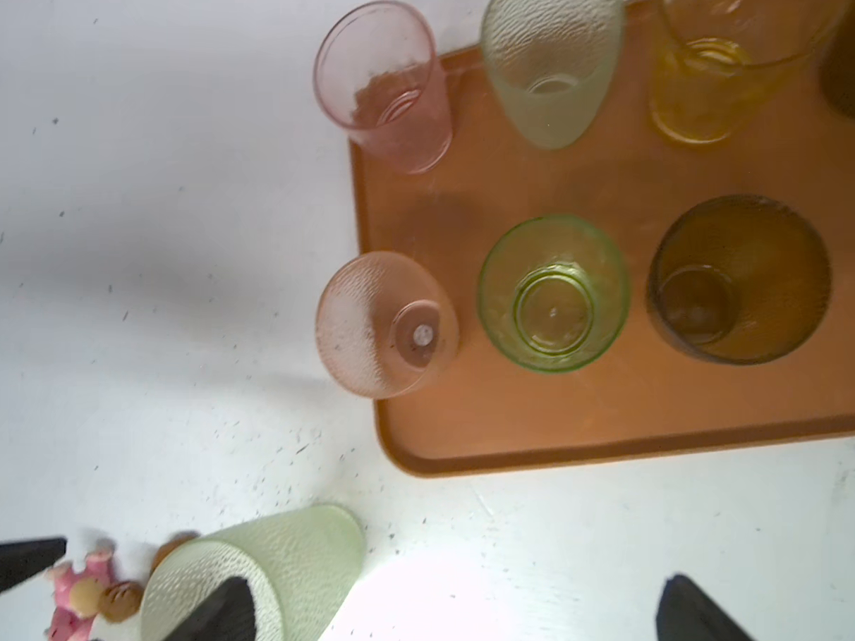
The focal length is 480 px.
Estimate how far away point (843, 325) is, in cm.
27.2
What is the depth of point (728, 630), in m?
0.077
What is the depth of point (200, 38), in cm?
40.1
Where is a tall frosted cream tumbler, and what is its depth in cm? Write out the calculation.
Pixel: (298, 554)
Edges: (193, 540), (318, 638)
Size in the image = sqrt((318 - 193)^2 + (638 - 540)^2) = 159 px
Actual size ≈ 7.7 cm
Distance = focal length * actual size / size in the image = 480 * 7.7 / 159 = 23.2 cm
